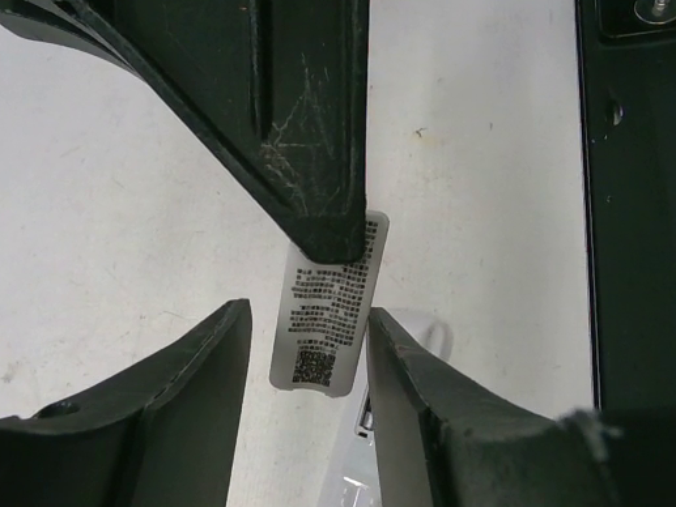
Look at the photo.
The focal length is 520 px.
Between the thin white battery cover at column 326, row 311 and the point at column 540, row 354, which is nearer the lens? Answer in JSON.
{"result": "thin white battery cover at column 326, row 311"}
Between the point at column 30, row 126 and the point at column 387, row 169, which is nearer the lens? Answer in JSON.
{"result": "point at column 387, row 169"}
Between the point at column 348, row 305 and the point at column 199, row 32, which is nearer the lens? Answer in JSON.
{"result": "point at column 199, row 32"}
Between the point at column 352, row 288 and the point at column 441, row 5, which is nearer the lens? Answer in JSON.
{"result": "point at column 352, row 288"}
